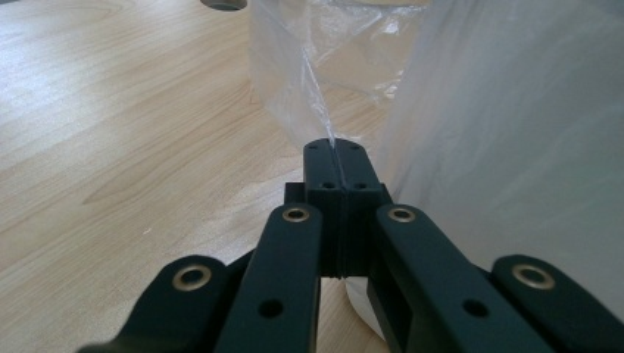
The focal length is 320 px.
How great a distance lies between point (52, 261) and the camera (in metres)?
0.148

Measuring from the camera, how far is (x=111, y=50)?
24.9 centimetres

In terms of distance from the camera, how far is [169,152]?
0.199 m

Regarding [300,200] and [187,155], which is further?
[187,155]

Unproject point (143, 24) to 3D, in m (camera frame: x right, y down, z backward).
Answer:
(-0.149, -0.134, -0.280)

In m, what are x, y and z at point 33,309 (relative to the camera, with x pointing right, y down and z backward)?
(-0.119, 0.057, -0.135)

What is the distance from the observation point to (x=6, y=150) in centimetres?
17.9

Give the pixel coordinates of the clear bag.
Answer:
[353,66]

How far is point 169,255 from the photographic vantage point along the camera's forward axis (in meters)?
0.160

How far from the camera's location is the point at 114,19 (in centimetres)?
27.5

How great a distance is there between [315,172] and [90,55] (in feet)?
0.790

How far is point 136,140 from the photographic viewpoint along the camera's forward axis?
0.656 ft

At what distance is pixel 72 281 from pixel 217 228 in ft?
0.221

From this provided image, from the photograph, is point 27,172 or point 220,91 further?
point 220,91

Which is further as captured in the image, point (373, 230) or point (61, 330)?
point (61, 330)

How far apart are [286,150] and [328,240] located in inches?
5.39

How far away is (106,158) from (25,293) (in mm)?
79

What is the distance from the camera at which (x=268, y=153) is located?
8.43 inches
